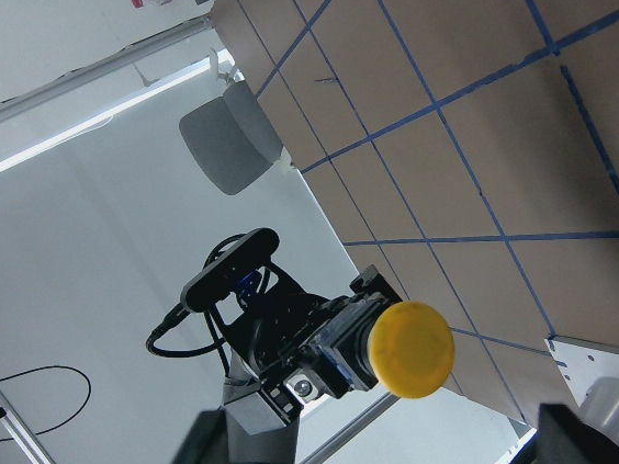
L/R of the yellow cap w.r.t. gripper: right
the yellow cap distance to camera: 218 millimetres
